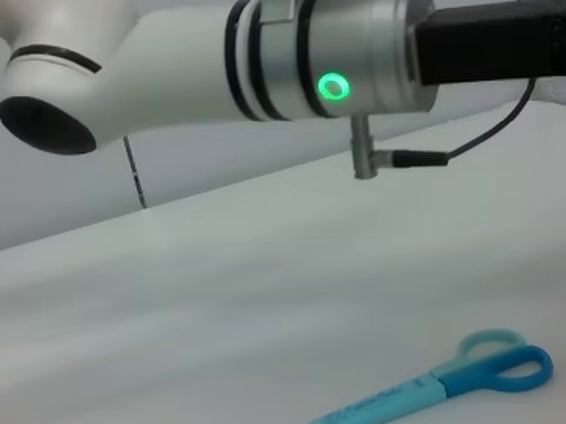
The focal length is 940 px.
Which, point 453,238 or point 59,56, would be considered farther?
point 453,238

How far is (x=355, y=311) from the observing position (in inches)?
21.93

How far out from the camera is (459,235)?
638mm

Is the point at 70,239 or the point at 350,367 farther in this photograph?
the point at 70,239

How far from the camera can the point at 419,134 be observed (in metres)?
0.905

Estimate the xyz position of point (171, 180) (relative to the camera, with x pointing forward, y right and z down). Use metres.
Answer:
(0.879, -0.104, -0.029)

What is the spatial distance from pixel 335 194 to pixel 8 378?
0.314 metres

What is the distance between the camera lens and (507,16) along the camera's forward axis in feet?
1.273

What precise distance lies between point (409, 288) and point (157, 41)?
0.220 metres

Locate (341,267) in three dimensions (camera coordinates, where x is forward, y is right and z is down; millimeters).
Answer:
(628, 39, 37)

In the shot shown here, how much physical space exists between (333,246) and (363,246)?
23 mm

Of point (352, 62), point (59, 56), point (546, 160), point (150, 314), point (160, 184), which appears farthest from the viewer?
point (160, 184)

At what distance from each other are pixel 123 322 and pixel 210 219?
0.190 m

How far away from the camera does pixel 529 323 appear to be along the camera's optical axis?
49.9 centimetres

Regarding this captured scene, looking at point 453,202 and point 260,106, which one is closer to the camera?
point 260,106

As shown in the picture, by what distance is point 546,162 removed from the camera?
747 mm

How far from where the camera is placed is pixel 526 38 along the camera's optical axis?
38.5cm

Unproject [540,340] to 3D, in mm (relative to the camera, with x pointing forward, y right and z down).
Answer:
(478, 130, 65)

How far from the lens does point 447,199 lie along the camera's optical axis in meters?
0.712

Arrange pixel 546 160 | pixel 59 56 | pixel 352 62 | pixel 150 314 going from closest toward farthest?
pixel 352 62, pixel 59 56, pixel 150 314, pixel 546 160

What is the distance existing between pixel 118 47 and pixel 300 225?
0.923ft

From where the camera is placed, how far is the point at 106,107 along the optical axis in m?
0.477

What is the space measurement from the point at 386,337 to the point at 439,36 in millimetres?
186
